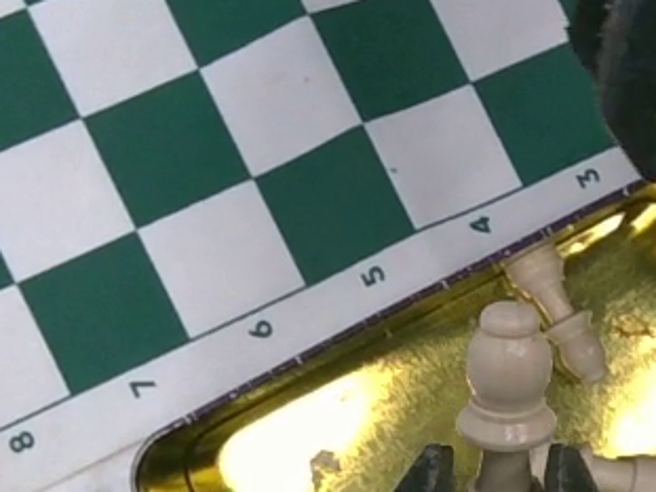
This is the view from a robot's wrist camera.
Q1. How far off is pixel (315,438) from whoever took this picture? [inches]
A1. 10.7 in.

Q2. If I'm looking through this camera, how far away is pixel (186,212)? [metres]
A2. 0.291 m.

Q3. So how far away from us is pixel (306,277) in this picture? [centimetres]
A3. 28.4 cm.

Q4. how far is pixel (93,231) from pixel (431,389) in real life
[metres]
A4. 0.109 m.

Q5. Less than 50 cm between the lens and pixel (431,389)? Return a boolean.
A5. True

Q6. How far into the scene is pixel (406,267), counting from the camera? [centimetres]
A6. 28.0 cm.

